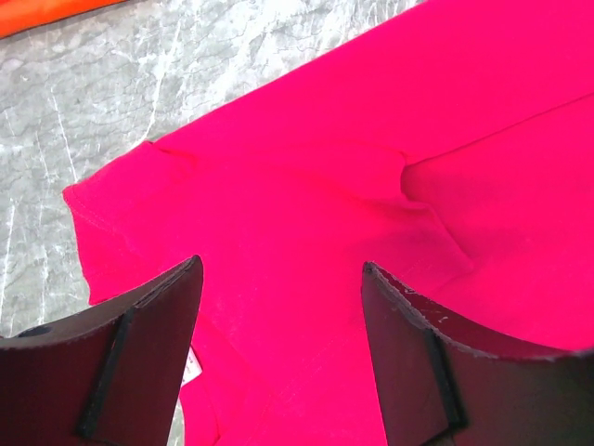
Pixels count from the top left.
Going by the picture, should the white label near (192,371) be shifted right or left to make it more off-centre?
left
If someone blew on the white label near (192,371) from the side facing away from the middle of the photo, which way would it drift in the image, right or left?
right
